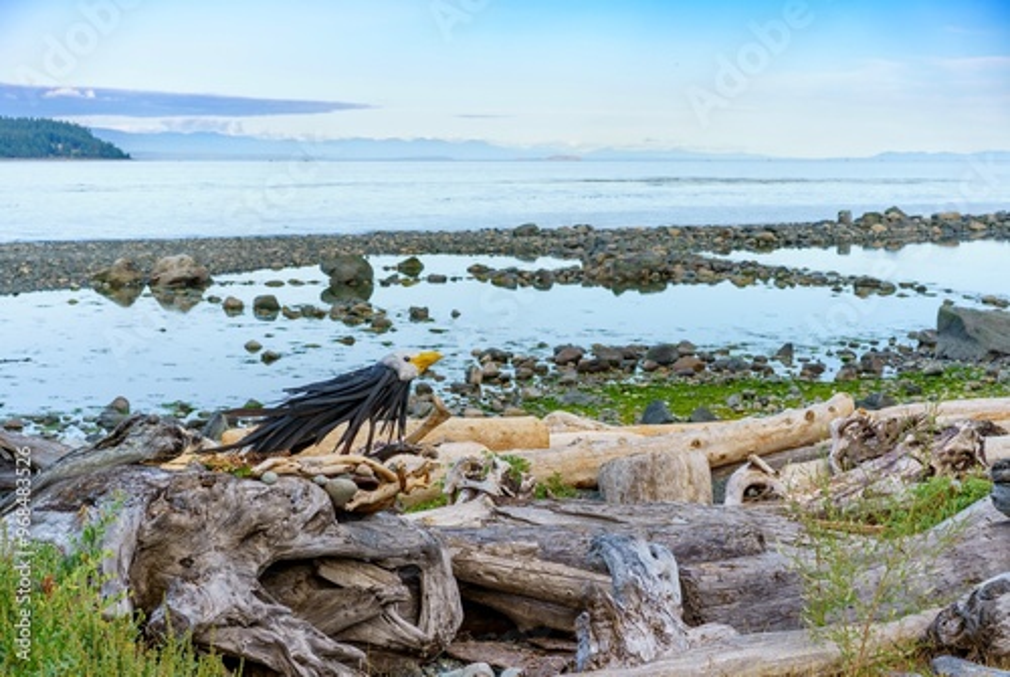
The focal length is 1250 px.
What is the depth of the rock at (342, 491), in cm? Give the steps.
Edges: (323, 488), (358, 488)
Physical size ≈ 21.9 cm
Size in the image = 358 − 323 = 35 px
Distance = focal length × physical size / size in the image = 1250 × 21.9 / 35 = 782.1 cm
